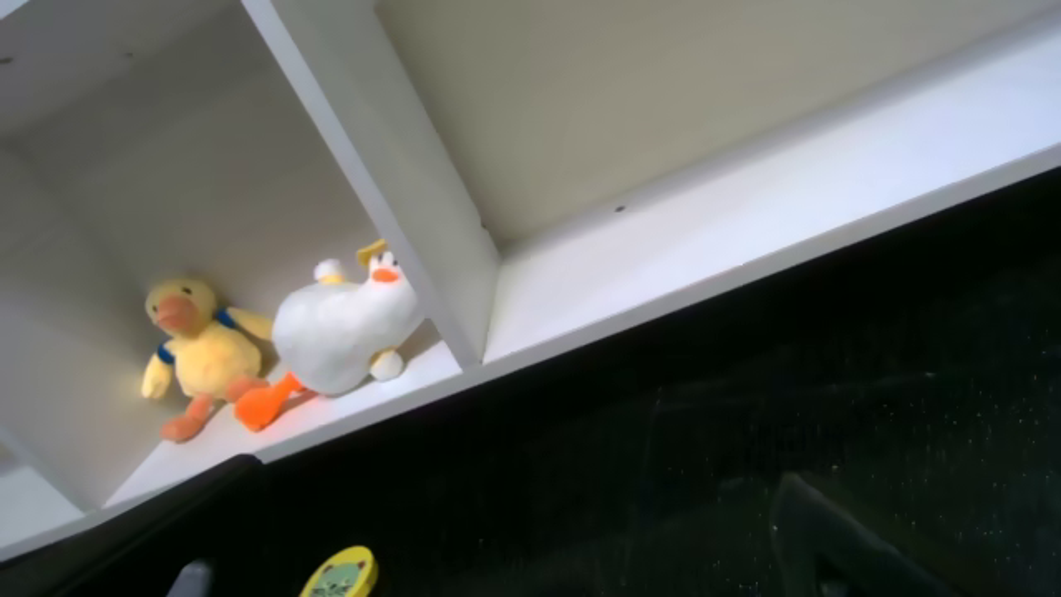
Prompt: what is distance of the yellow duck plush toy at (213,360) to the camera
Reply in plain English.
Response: The yellow duck plush toy at (213,360) sits about 17.4 in away.

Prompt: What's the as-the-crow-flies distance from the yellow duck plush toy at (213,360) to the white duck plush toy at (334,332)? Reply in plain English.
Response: Somewhere around 6.6 in.

